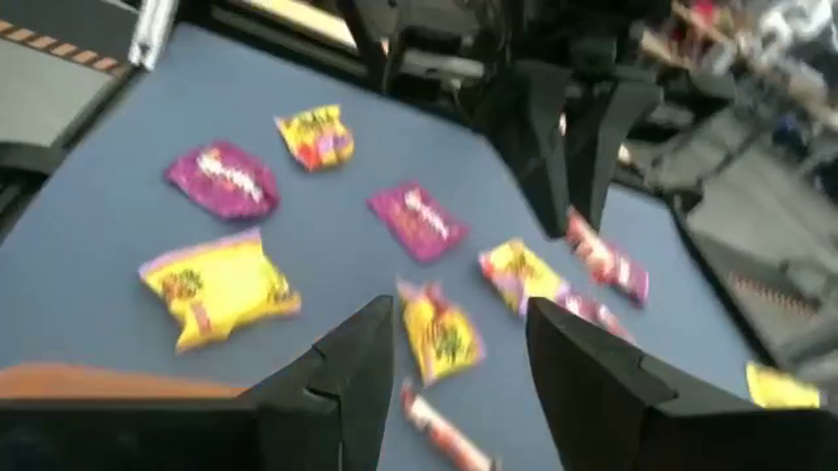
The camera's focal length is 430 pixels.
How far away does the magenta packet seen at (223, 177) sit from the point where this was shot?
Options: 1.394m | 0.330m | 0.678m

0.330m

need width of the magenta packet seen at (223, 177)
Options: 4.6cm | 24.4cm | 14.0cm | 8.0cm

8.0cm

